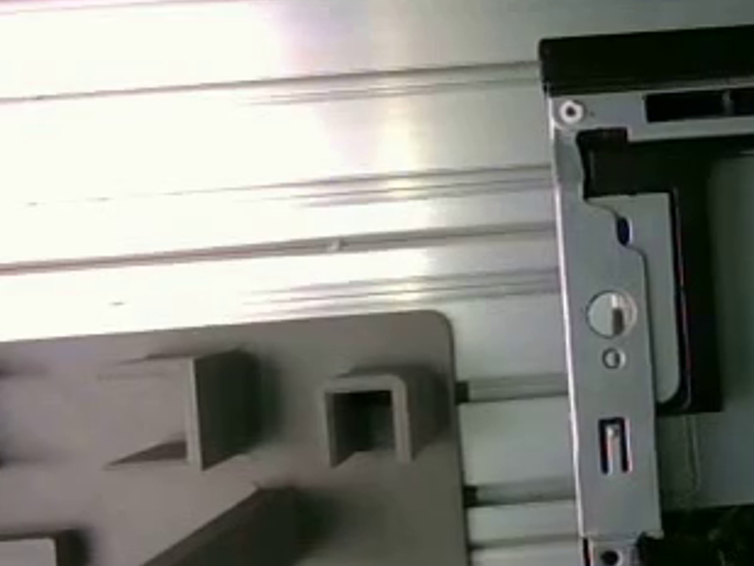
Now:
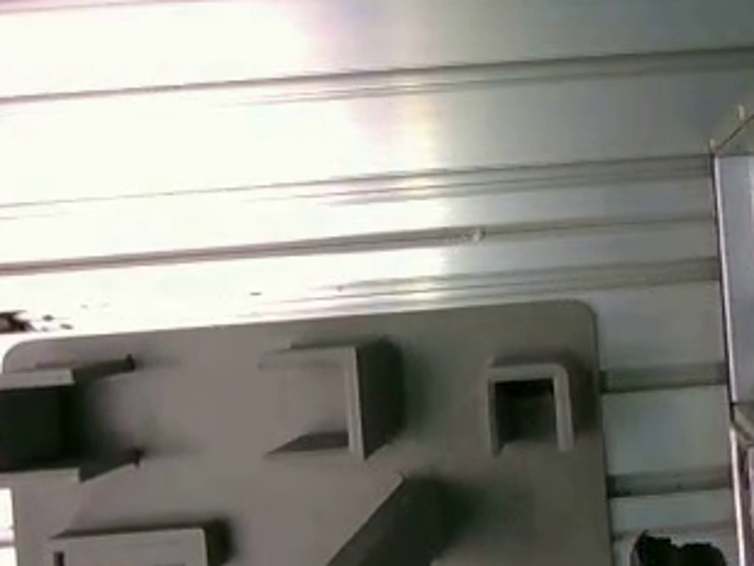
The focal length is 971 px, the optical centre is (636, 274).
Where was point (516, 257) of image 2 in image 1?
[381, 266]
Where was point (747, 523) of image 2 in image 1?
hidden
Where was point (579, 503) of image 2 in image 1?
[433, 514]
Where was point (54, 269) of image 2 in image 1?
out of view
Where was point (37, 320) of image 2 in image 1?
out of view
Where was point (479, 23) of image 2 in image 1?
[337, 34]
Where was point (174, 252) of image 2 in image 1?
[34, 262]
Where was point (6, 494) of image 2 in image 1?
out of view
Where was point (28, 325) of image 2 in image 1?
out of view
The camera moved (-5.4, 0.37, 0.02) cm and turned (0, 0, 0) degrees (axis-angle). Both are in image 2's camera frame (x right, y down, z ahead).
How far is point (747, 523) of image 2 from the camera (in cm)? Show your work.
Same point in image 1: hidden, so can't triangulate
Estimated depth ~ 34.5 cm
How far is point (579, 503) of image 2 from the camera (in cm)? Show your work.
Same point in image 1: (433, 514)
Lens distortion: small
With the camera's turn undone = (433, 514) rotated by (0, 0, 0) degrees = (433, 514)
Shift in x = 433 - 579 = -146 px
Pixels from centre = 433 - 636 = -203 px
Depth = (focal length * move right - pixels from centre * move ahead) / shift = (971 * (-5.4) - (-203) * 0.02) / (-146) = (-5243.4 - (-4.06)) / (-146) = -5239.34 / (-146) = 35.9 cm
